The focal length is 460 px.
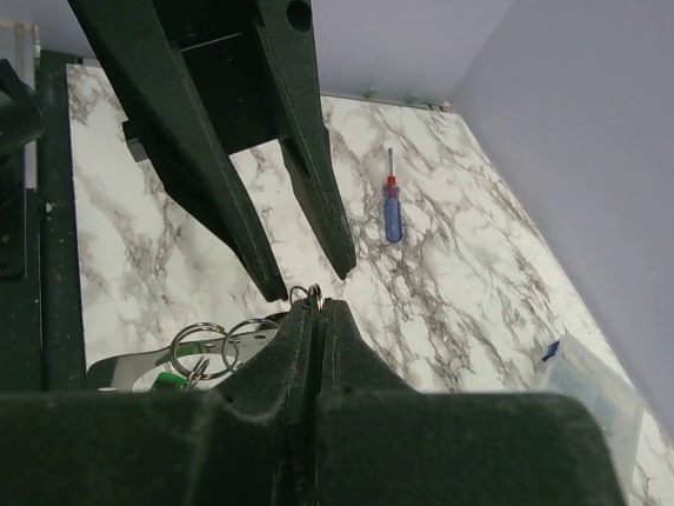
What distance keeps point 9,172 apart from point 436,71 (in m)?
0.755

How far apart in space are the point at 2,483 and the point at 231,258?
0.506 meters

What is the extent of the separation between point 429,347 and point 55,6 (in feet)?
2.144

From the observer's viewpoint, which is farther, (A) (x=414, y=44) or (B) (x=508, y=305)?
(A) (x=414, y=44)

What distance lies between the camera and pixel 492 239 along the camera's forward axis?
0.738 meters

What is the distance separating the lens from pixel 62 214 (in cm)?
48.4

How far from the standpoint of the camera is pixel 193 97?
135 millimetres

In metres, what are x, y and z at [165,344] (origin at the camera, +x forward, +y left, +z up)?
(0.442, 0.164, -0.087)

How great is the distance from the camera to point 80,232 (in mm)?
474

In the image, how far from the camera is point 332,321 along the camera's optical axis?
118 mm

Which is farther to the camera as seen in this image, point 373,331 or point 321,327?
point 373,331

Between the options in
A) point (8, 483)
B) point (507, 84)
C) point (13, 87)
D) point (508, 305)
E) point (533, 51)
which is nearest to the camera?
point (8, 483)

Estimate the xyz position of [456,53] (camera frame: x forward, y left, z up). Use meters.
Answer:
(0.888, -0.234, 0.388)

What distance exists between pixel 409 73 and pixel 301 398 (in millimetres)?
911

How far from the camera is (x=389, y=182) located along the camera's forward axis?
0.691 meters

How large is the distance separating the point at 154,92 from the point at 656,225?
72.6 centimetres

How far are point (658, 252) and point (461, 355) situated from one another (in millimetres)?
339

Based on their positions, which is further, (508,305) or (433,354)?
(508,305)

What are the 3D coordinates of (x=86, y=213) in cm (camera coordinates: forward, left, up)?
(48.9, 26.5, 4.2)

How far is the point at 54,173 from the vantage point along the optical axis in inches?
19.95

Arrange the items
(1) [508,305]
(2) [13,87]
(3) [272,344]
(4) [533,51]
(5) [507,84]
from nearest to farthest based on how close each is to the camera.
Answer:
1. (3) [272,344]
2. (2) [13,87]
3. (1) [508,305]
4. (4) [533,51]
5. (5) [507,84]

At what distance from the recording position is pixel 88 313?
431mm

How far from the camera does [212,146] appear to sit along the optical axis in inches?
5.38
